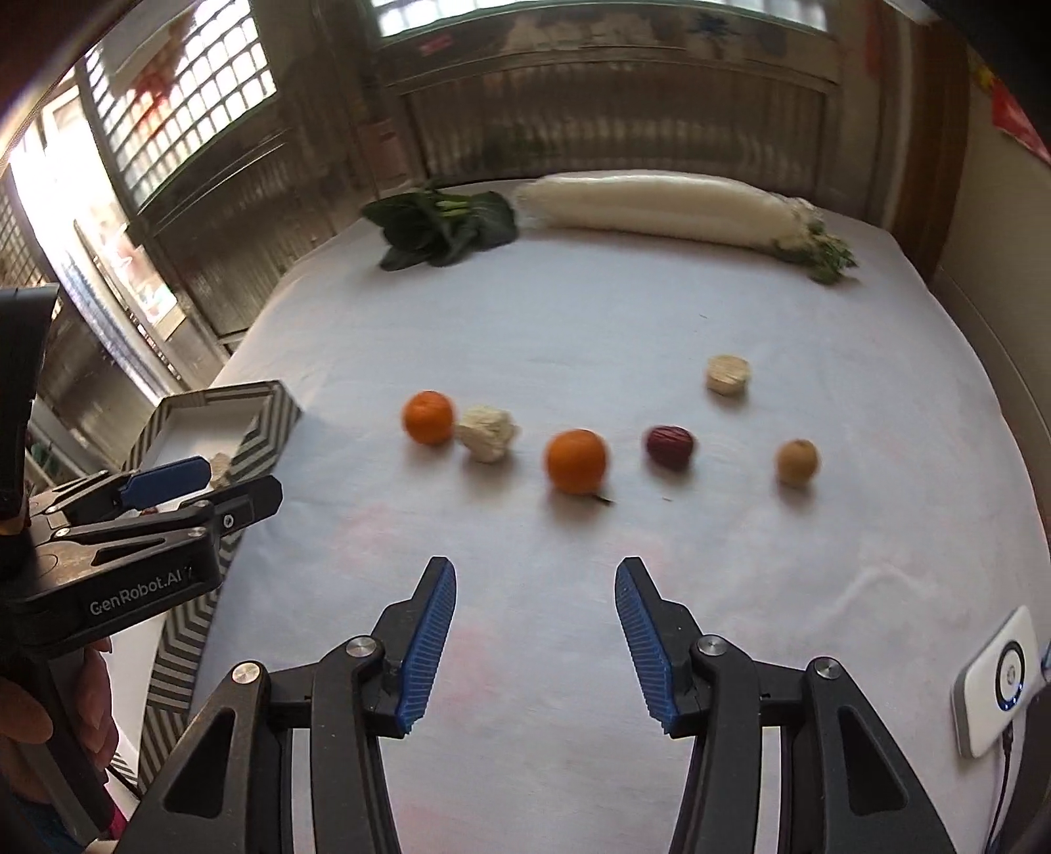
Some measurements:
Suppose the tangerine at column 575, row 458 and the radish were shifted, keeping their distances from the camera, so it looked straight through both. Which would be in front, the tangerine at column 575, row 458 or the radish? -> the tangerine
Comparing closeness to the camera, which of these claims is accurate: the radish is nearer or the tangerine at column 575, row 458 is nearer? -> the tangerine is nearer
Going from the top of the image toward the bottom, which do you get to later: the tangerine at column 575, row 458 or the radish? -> the tangerine
